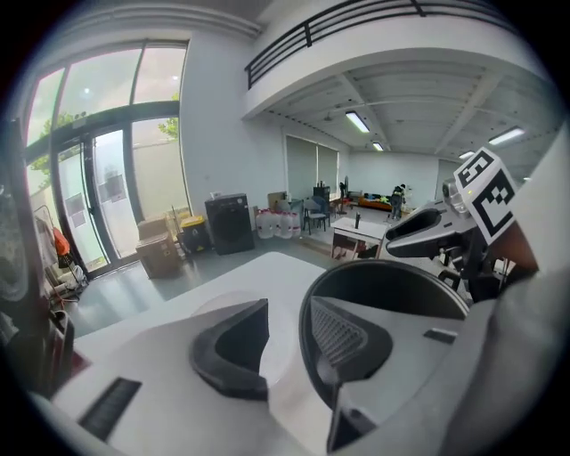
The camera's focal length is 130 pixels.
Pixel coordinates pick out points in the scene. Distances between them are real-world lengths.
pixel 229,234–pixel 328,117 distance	2879 millimeters
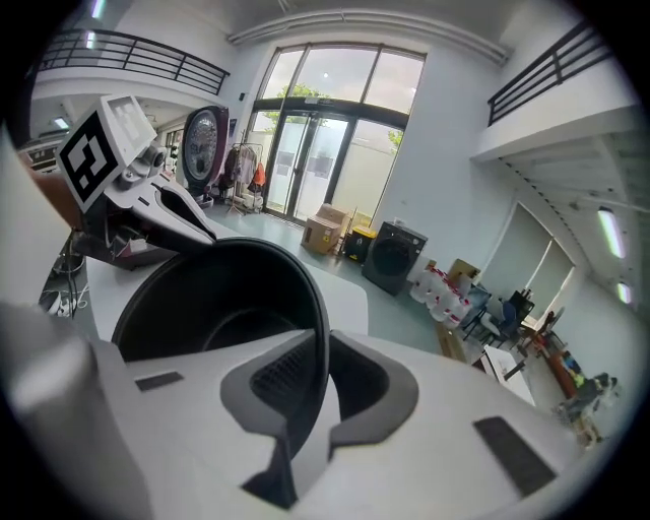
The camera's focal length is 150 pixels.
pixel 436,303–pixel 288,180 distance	3557 millimeters
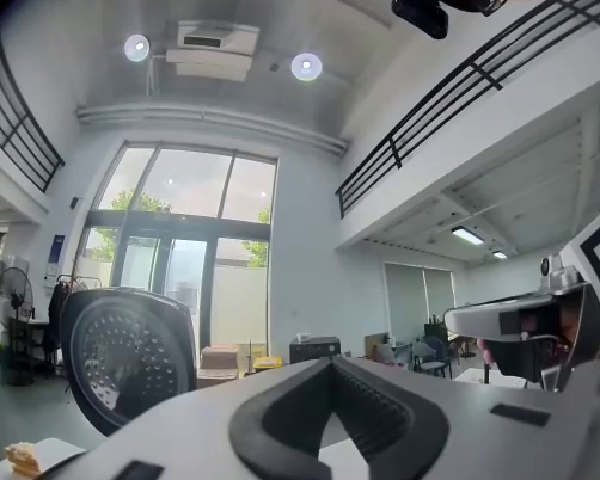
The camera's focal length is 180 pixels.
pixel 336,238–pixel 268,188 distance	1722 millimeters
